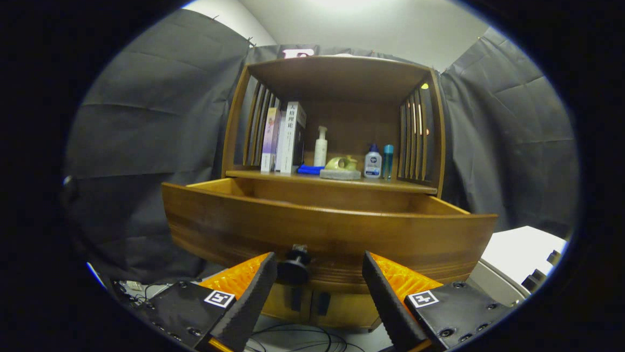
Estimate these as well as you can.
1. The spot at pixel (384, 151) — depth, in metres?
0.602 metres
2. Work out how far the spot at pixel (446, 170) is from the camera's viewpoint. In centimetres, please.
93.8 centimetres
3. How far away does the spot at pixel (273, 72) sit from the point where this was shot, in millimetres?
476 millimetres
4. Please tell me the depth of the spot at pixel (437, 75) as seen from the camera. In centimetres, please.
108.7 centimetres
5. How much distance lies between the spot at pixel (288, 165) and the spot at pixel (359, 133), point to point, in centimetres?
35.2 centimetres
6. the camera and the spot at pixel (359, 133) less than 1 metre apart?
yes
